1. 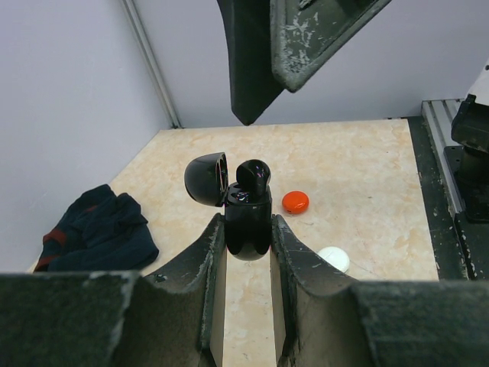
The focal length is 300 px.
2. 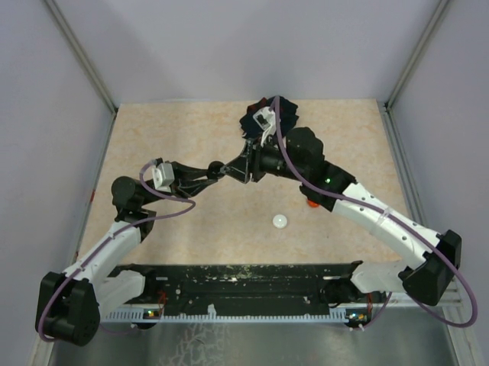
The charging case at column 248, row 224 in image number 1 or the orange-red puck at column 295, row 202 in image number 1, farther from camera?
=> The orange-red puck
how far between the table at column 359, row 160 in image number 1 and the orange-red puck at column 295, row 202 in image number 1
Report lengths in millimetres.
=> About 185 mm
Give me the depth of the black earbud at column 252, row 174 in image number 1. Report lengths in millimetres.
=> About 122 mm
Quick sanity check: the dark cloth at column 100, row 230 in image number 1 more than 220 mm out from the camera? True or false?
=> True
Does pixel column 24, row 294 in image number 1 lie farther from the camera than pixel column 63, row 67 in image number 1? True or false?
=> False
